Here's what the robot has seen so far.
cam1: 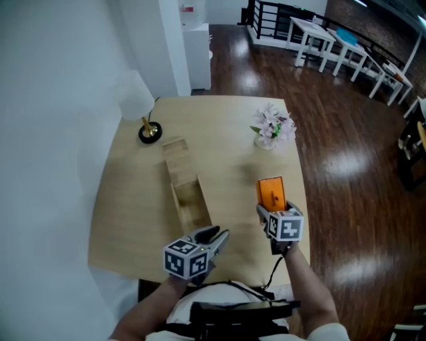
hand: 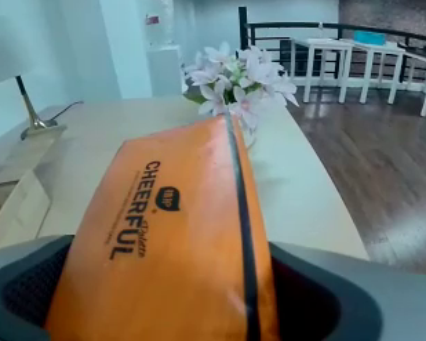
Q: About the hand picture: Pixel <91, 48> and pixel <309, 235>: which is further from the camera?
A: Pixel <91, 48>.
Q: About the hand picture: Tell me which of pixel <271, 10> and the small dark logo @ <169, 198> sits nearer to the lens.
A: The small dark logo @ <169, 198>.
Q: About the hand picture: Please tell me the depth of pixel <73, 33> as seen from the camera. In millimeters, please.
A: ~791 millimetres.
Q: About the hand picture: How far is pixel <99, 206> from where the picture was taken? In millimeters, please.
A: ~102 millimetres.
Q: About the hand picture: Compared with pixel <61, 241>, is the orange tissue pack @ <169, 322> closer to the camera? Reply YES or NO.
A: YES.
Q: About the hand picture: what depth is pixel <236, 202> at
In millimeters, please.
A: ~97 millimetres.
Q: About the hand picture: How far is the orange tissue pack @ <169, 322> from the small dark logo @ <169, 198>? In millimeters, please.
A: ~54 millimetres.
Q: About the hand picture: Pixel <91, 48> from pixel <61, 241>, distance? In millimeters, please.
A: ~1157 millimetres.
